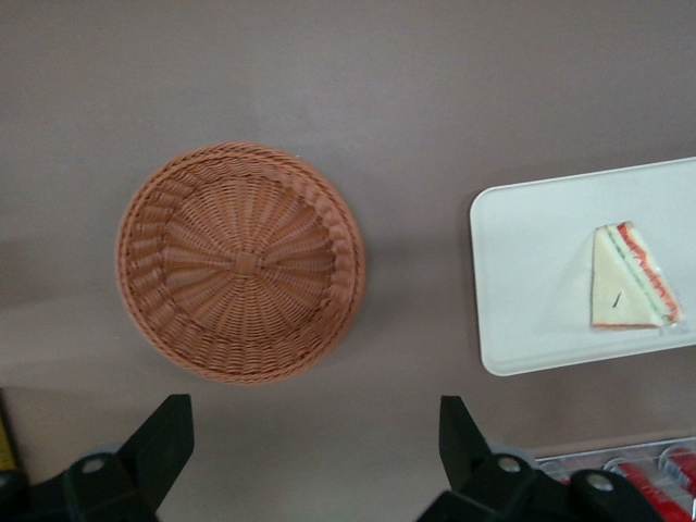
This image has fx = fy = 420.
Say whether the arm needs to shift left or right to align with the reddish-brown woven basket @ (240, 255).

Left.

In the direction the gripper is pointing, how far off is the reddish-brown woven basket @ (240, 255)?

Approx. 37.7 centimeters.

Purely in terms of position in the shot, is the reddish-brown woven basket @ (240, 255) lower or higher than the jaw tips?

Higher.

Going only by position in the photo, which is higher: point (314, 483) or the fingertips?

The fingertips.

